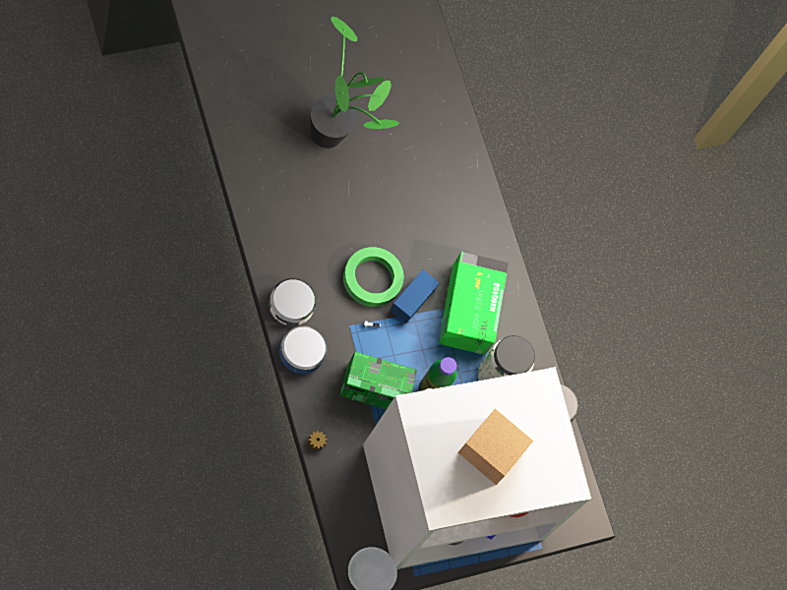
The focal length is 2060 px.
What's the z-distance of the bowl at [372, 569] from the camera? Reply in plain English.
Around 3.70 metres.

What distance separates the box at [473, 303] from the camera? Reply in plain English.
Roughly 3.84 metres.

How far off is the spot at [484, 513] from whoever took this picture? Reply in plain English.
I'd estimate 3.46 metres.

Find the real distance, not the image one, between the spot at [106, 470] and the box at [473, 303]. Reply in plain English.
The distance is about 1.16 metres.

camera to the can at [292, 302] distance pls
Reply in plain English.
Depth: 3.81 metres.

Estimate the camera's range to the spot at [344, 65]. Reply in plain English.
Looks like 4.04 metres.

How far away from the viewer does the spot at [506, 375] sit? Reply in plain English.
Around 3.76 metres.

